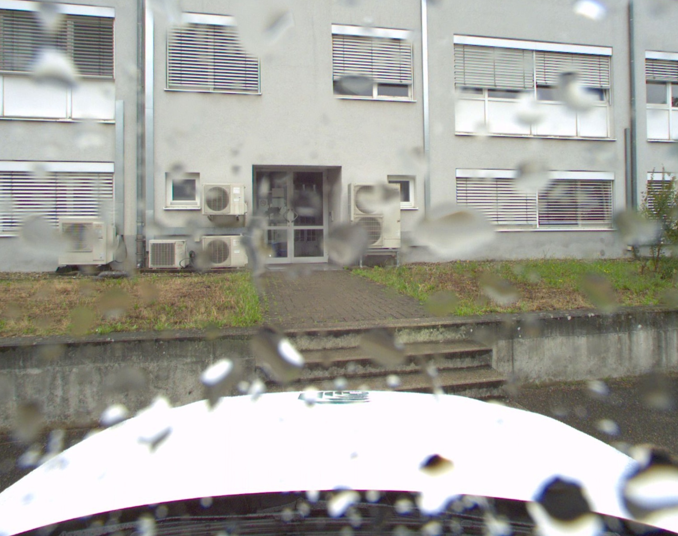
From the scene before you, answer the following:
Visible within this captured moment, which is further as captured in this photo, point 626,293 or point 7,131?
point 7,131

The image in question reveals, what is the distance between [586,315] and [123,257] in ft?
25.8

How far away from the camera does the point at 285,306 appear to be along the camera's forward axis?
4.72 metres

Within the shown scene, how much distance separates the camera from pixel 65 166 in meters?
8.13

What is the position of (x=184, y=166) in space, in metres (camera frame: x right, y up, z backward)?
(-3.14, 2.04, -8.55)

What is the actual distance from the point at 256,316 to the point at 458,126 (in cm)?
776

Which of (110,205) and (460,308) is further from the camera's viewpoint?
(110,205)

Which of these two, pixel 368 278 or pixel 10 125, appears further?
pixel 10 125

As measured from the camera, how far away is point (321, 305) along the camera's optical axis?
480 centimetres

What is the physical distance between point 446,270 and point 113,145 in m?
6.90

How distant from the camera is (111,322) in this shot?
12.8 feet

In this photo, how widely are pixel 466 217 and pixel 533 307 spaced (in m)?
5.70

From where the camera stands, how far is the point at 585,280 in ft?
20.9

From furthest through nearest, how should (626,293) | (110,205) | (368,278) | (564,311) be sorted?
(110,205) → (368,278) → (626,293) → (564,311)

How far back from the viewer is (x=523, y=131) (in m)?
10.3

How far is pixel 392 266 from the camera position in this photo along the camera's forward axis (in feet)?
28.2

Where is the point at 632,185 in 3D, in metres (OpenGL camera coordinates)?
(7.30, 2.04, -10.82)

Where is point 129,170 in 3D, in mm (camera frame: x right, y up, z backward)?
(-4169, 1926, -8343)

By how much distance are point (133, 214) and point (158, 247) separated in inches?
37.2

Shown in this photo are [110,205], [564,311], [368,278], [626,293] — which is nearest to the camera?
[564,311]

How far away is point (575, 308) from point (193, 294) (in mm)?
4390

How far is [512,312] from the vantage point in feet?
14.4

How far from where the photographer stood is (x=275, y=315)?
4264 millimetres
